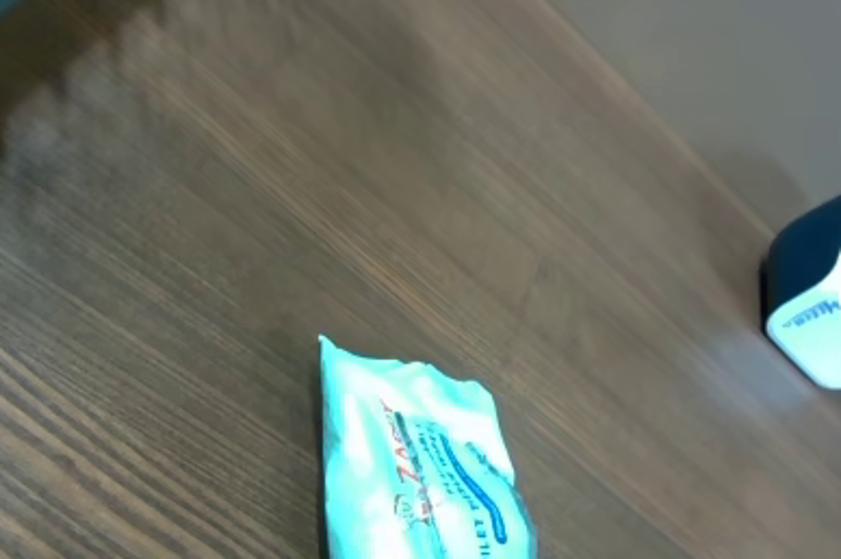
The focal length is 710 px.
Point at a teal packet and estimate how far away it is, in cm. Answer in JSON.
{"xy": [432, 531], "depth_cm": 20.8}
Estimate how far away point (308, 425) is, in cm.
24.8
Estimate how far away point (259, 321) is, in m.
0.26
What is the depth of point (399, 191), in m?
0.34
